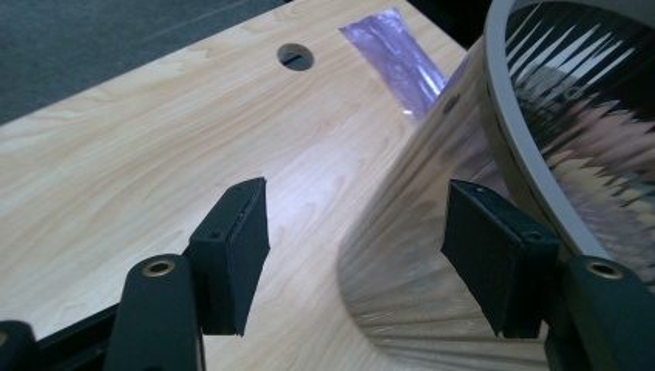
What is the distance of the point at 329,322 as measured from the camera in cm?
30.7

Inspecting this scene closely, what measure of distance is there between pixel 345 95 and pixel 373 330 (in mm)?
282

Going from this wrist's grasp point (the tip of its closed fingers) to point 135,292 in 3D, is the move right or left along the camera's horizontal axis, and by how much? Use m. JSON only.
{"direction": "left", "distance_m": 0.044}

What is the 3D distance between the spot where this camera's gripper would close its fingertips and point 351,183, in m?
0.27

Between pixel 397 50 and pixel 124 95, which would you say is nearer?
pixel 124 95

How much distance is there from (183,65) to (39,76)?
1003 mm

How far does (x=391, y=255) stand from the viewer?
0.22 metres

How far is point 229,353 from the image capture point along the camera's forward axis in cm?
27.8

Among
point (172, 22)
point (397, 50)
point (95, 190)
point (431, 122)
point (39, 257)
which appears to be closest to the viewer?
point (431, 122)

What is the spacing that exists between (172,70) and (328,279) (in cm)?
29.6

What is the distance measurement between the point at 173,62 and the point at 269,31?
5.30 inches

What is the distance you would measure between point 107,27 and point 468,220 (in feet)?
4.90

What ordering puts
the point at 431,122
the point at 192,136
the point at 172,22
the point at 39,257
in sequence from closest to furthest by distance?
the point at 431,122 < the point at 39,257 < the point at 192,136 < the point at 172,22

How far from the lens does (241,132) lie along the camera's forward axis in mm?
373

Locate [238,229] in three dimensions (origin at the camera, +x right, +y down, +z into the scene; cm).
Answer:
(-1.9, 1.0, 7.5)

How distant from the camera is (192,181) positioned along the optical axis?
335 millimetres

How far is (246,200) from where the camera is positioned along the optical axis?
0.284 ft

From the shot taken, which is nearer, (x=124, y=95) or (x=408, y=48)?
(x=124, y=95)

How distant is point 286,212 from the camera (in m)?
0.34

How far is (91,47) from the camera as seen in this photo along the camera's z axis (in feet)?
3.75

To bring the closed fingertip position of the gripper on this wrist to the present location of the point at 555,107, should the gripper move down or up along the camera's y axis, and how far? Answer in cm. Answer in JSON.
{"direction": "up", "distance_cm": 6.0}

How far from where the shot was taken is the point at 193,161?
345 millimetres

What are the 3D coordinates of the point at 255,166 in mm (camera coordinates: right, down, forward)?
(-75, -20, 358)

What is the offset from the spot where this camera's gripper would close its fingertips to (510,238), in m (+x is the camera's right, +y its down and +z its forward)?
(0.029, 0.005, -0.041)

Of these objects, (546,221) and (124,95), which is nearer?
(546,221)

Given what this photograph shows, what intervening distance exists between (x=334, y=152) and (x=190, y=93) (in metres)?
0.18

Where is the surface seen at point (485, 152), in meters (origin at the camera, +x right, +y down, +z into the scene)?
(0.047, -0.010, 0.098)
